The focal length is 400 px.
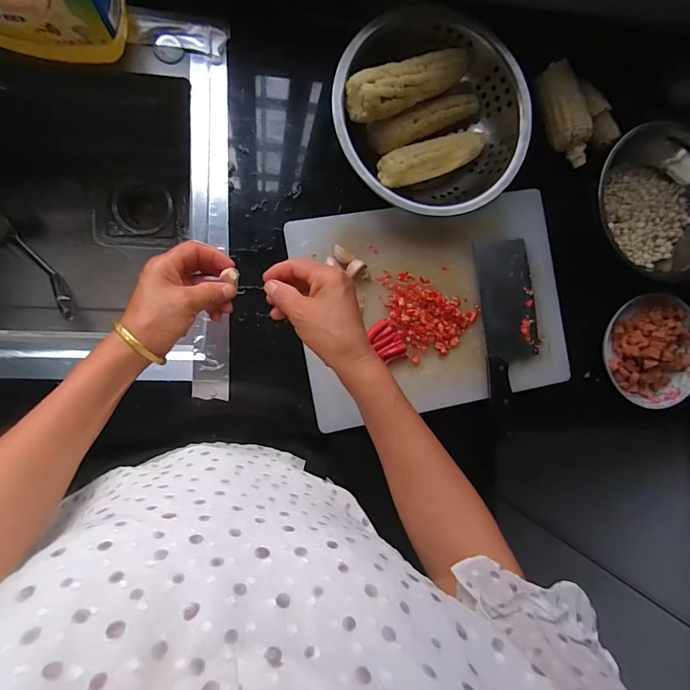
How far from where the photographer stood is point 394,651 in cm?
17.5

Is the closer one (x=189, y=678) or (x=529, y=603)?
(x=189, y=678)

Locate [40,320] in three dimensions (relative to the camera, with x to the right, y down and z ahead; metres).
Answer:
(-0.553, -0.046, 0.694)

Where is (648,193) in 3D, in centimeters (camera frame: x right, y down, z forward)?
(47.6, -24.1, 65.6)

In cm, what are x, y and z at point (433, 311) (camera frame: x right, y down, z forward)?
(12.5, -4.8, 57.8)

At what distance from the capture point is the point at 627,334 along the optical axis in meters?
0.636

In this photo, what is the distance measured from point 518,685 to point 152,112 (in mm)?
857

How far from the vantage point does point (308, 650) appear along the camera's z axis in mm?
165

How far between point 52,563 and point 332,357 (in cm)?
22.7

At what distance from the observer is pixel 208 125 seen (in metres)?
0.534

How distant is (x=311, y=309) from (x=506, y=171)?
0.385 metres

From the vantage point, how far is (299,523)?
0.772 feet

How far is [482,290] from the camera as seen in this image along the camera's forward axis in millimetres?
605

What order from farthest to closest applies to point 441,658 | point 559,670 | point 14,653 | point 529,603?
point 529,603
point 559,670
point 441,658
point 14,653

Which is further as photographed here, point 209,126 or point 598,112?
point 598,112

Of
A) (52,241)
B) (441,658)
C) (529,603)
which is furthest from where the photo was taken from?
(52,241)

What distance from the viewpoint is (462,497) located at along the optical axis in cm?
34.9

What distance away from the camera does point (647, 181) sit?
65.8 cm

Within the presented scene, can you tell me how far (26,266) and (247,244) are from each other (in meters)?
0.442

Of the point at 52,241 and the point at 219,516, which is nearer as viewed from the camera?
the point at 219,516

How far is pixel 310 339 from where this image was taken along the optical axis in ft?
1.128

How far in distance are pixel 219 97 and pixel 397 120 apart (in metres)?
0.247

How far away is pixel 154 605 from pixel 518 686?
169mm
